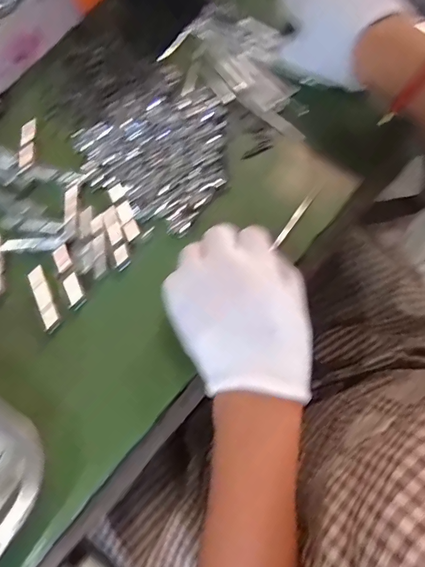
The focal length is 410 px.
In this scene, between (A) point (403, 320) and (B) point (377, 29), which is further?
(A) point (403, 320)

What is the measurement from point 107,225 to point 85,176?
0.185 ft

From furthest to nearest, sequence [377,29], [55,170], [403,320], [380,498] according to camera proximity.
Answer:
[403,320]
[55,170]
[377,29]
[380,498]

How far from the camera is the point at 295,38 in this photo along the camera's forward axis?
36.0 cm

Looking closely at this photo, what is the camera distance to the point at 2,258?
0.331 m

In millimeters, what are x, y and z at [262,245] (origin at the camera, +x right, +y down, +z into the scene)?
(35, -26, 282)

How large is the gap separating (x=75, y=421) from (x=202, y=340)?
138 millimetres

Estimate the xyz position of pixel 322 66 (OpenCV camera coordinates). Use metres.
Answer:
(0.094, -0.186, 0.350)

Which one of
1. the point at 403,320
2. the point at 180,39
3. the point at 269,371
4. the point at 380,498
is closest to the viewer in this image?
the point at 380,498

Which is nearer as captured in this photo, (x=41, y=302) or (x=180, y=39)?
(x=41, y=302)

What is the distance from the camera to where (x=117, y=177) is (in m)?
0.350

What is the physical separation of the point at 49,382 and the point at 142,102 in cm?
25.5

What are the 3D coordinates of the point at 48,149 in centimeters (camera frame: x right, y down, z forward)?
(-14.5, -11.8, 36.0)

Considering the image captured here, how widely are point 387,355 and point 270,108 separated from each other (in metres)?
0.276

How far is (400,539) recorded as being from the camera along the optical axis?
174 mm

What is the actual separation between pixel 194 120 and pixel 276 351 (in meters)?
0.224

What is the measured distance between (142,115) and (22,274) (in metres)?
0.173

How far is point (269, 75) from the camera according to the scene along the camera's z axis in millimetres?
373

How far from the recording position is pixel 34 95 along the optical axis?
1.249ft

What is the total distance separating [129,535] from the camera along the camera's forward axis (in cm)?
39.5

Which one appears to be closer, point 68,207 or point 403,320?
point 68,207

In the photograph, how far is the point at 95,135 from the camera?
360mm

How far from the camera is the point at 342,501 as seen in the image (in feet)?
0.743
